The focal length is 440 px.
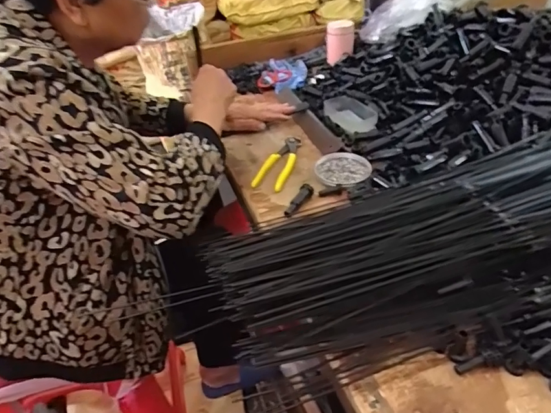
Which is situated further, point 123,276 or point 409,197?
point 123,276

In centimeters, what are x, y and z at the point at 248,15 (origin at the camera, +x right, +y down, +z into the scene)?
(-12.8, -89.0, 203.2)

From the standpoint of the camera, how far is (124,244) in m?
0.713

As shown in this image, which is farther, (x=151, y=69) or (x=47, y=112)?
(x=151, y=69)

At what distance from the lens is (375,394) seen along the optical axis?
1.461 ft

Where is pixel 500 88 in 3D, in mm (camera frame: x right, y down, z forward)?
(388, -204, 768)

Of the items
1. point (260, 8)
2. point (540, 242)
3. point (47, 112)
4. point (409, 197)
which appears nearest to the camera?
point (540, 242)

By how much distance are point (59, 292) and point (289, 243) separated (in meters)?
0.368

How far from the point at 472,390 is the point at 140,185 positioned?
441mm

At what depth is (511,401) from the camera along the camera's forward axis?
426mm

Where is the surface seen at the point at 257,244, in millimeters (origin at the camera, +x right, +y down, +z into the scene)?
(-28, 59, 685)

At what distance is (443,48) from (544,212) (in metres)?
0.462

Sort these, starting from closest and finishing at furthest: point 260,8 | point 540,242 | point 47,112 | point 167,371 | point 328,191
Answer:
point 540,242 → point 47,112 → point 328,191 → point 167,371 → point 260,8

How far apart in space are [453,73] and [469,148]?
0.180 metres

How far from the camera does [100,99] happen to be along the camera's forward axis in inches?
23.11

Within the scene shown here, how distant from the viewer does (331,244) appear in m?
0.687

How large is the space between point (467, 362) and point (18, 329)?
25.27 inches

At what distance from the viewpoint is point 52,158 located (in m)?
0.554

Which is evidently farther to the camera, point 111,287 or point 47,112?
point 111,287

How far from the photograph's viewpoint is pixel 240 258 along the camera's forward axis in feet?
2.315

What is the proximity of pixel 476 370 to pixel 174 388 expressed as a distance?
96.2 centimetres

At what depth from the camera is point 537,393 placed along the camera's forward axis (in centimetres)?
43.0

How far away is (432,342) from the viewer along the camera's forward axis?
47.2 centimetres
